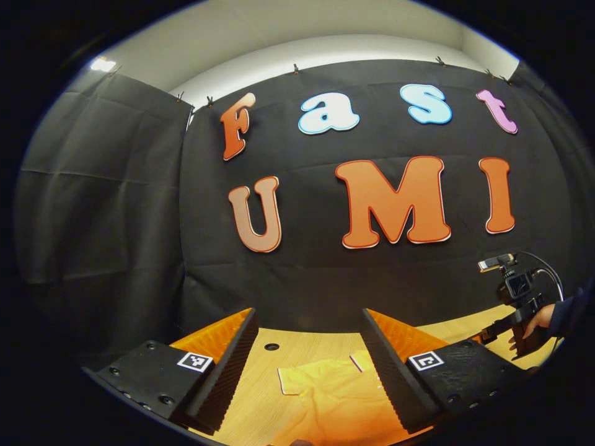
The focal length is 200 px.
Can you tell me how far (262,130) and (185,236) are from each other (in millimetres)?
703

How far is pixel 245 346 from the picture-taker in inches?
4.20

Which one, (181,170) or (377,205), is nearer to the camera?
(377,205)

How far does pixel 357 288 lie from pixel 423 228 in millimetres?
331

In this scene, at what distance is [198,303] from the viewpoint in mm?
804

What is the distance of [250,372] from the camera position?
0.42 metres

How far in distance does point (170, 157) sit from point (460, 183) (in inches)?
53.75

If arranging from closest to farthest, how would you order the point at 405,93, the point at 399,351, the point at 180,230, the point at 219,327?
the point at 399,351 < the point at 219,327 < the point at 405,93 < the point at 180,230

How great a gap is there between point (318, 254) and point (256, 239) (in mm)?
261

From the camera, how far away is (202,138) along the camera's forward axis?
945 millimetres

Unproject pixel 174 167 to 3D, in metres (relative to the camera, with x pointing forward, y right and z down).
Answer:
(0.918, -0.691, -0.354)

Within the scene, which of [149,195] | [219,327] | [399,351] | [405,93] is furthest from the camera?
[149,195]

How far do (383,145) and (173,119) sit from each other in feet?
4.09

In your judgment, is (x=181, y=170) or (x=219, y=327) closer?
(x=219, y=327)

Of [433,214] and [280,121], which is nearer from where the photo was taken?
[433,214]

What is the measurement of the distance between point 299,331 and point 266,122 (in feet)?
3.50

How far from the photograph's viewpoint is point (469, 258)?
1.628ft

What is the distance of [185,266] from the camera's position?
0.86 m

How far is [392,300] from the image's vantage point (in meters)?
0.60

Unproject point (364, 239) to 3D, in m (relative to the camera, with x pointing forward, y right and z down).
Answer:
(0.629, 0.221, 0.062)

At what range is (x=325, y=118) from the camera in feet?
2.33

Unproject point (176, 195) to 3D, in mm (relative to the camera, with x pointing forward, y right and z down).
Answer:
(904, -644, -168)

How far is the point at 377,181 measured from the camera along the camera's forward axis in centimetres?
60.7
